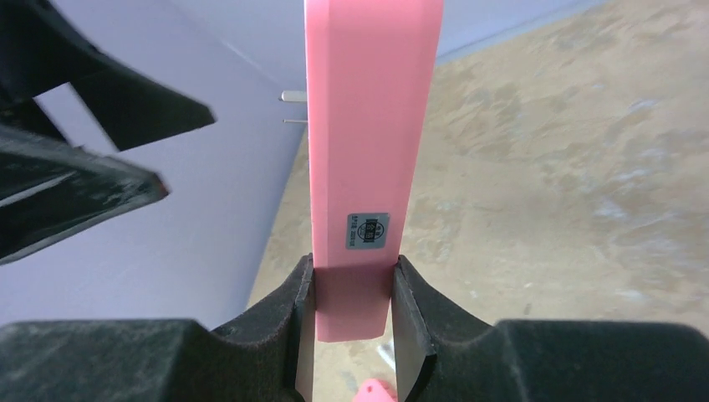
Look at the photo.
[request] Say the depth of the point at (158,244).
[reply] Around 0.574 meters.
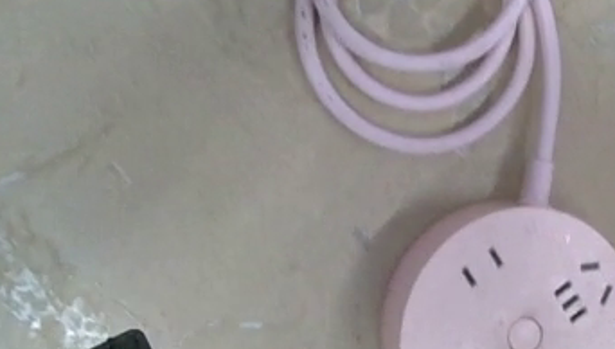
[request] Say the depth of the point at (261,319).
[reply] Around 0.301 meters.
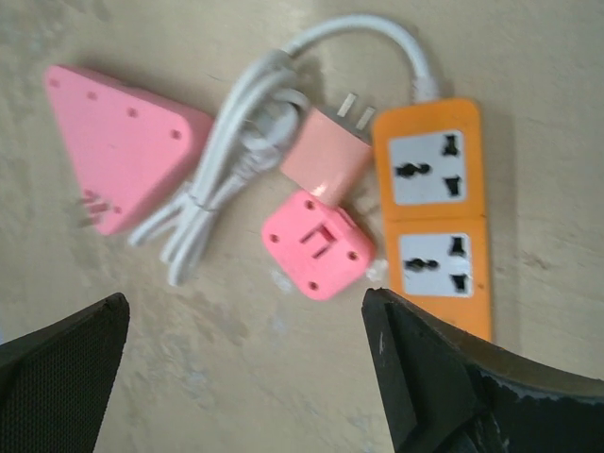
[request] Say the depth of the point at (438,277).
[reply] Around 0.213 meters.
